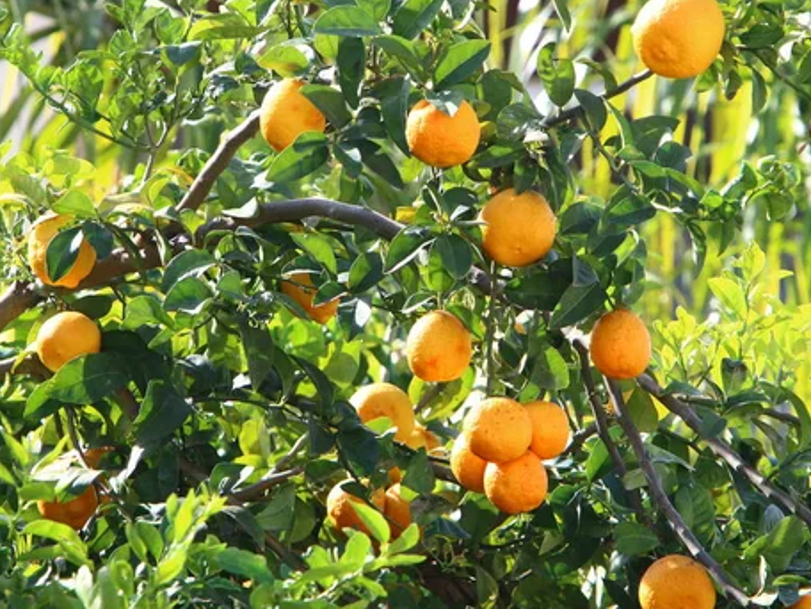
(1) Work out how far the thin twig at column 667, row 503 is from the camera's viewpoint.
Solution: approx. 1.93 meters
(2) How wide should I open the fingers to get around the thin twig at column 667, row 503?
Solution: approx. 0.01 meters
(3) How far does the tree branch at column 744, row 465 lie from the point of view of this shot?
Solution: approx. 2.03 meters
